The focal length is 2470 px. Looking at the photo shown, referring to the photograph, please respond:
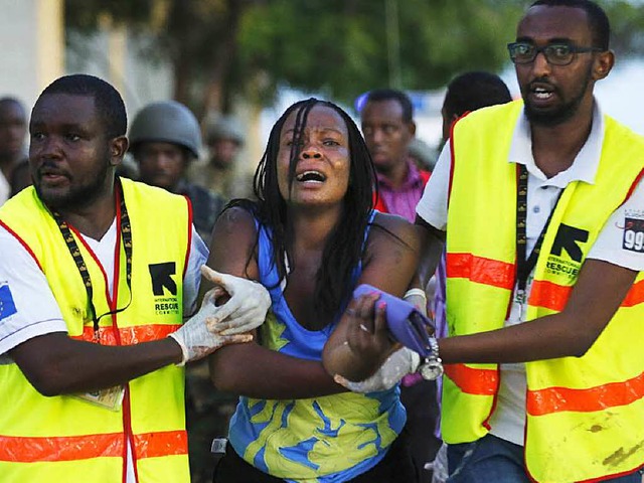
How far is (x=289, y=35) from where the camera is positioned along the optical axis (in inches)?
1345

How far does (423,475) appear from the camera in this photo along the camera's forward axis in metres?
12.0

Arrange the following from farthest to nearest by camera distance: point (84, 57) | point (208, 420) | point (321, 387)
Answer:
1. point (84, 57)
2. point (208, 420)
3. point (321, 387)

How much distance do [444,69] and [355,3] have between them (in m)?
2.34

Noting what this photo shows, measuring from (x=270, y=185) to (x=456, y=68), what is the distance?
28.5 meters

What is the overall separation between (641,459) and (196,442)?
5.48 metres

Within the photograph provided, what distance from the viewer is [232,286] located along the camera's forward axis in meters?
7.59

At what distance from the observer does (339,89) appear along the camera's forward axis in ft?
112

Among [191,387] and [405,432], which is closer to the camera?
[405,432]

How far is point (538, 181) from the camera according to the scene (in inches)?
324

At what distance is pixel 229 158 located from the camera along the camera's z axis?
2167cm

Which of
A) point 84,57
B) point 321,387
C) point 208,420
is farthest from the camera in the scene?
point 84,57

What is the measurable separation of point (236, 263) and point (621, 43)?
43849mm

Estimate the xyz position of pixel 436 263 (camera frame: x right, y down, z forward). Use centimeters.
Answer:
(42, 8, 912)

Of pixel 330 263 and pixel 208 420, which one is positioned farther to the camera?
pixel 208 420

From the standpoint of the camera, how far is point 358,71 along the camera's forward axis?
33.8 metres

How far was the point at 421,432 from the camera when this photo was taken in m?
12.5

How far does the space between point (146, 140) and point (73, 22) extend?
25173 millimetres

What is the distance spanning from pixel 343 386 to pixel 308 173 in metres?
0.79

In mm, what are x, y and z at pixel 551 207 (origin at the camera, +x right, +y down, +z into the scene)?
(753, -110, 8109)

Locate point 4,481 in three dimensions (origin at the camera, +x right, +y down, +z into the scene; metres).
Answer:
(-0.98, 0.74, 7.64)

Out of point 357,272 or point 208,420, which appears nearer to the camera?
point 357,272

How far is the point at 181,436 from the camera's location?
8.11 meters
